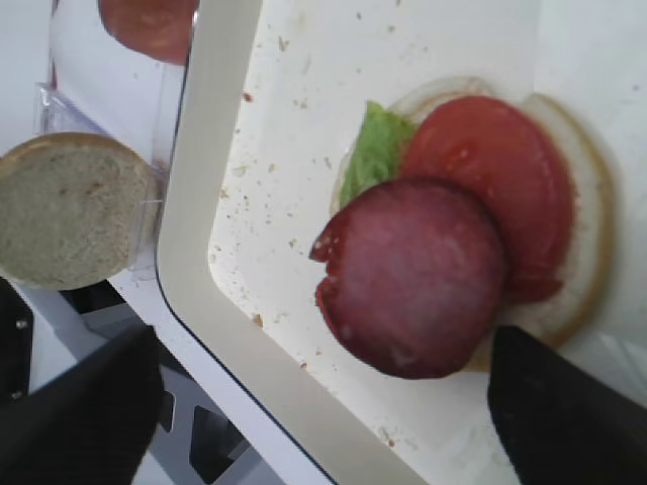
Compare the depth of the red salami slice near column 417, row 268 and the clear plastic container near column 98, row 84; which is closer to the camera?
The red salami slice.

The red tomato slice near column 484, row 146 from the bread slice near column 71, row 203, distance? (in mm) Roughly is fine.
193 millimeters.

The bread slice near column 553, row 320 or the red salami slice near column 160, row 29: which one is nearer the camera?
The bread slice.

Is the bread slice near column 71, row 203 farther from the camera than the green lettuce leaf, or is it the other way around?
The bread slice.

